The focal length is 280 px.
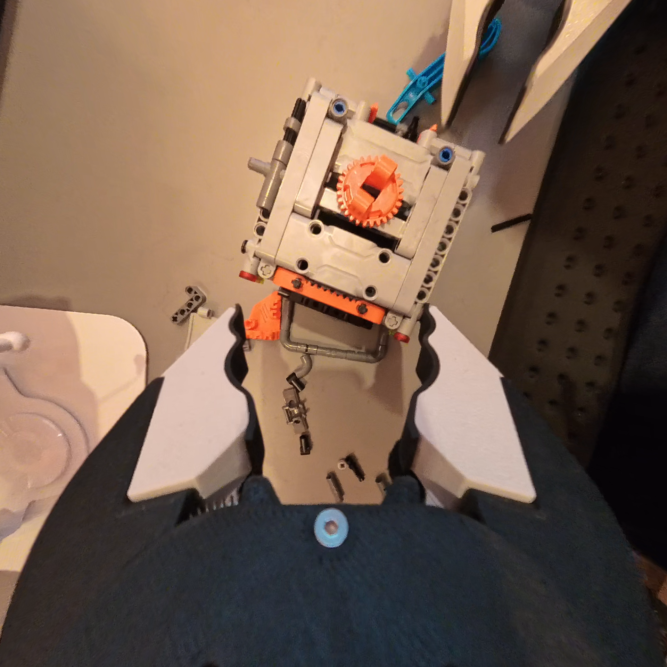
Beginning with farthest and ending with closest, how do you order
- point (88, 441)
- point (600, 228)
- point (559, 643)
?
point (88, 441) → point (600, 228) → point (559, 643)

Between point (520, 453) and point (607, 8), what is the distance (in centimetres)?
16.9

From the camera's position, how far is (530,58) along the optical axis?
0.689 ft

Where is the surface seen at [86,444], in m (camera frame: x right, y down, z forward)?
(-0.201, 0.090, 0.228)

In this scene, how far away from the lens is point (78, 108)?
0.21 m

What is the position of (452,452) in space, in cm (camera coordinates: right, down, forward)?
(2.8, 2.8, 6.5)

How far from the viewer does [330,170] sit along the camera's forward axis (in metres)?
0.12

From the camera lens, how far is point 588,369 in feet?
0.71

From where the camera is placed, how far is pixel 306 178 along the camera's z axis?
0.12m

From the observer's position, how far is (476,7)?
0.12 meters

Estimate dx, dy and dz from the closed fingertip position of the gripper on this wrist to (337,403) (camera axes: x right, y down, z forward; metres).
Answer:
(0.004, 0.074, 0.085)

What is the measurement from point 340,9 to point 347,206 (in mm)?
202

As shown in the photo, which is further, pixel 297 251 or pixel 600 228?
pixel 600 228

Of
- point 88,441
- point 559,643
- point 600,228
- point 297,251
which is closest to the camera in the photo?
point 559,643

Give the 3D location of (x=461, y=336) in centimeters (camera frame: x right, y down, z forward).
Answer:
(4.8, 0.1, 10.6)

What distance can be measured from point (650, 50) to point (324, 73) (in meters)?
0.23

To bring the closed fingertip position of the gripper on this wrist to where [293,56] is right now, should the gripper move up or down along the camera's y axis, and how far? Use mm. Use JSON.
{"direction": "up", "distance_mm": 189}

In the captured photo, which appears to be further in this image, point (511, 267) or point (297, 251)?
point (511, 267)

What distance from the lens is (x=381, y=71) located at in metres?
0.21

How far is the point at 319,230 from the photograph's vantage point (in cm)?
12.8

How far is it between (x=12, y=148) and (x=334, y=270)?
0.28 meters

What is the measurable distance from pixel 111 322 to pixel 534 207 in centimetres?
34.8

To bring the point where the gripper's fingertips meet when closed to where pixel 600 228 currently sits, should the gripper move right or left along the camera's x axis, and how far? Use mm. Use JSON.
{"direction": "right", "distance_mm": 196}

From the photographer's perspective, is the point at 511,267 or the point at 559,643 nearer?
the point at 559,643

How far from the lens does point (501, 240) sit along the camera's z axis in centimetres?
22.5

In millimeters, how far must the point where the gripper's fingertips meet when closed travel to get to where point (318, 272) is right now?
31

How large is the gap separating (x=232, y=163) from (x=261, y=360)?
155mm
